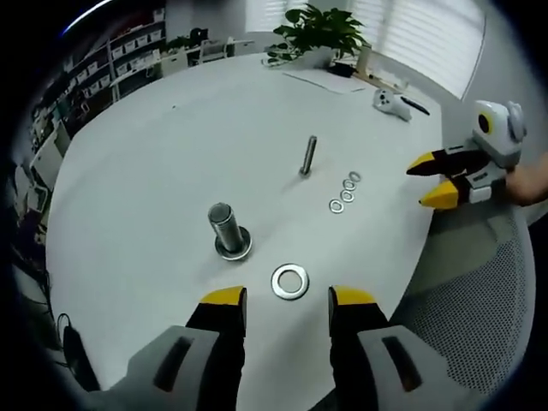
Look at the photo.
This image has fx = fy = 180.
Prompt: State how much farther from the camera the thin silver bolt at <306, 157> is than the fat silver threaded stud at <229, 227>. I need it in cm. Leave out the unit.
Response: 8.4

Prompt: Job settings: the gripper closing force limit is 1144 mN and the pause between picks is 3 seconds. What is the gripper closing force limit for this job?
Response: The gripper closing force limit is 1144 mN.

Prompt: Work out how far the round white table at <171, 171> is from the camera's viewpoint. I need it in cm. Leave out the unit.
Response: 23.0

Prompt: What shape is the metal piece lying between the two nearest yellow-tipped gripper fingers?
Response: It is a flat, round ring with a hole in the middle.

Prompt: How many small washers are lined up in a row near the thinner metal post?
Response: There are three small washers in the row.

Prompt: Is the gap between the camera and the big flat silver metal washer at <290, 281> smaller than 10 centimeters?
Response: no

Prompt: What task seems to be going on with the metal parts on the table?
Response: Placing washers onto upright bolts

